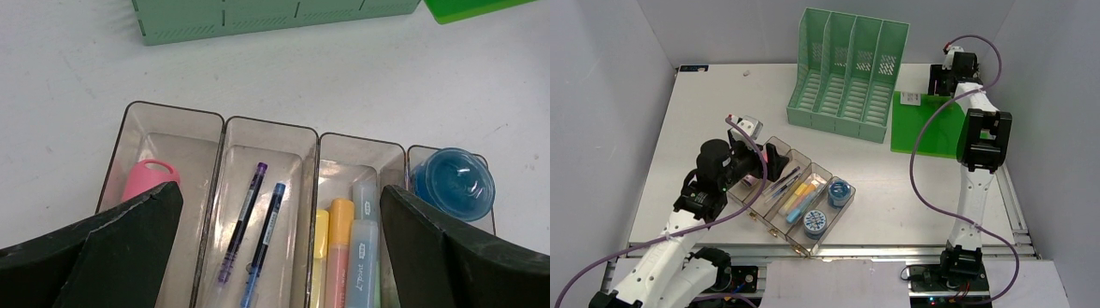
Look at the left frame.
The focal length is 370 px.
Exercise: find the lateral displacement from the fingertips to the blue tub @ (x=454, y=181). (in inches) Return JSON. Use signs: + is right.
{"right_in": 5.4}
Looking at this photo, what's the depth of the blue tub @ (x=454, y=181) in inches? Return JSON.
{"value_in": 11.8}
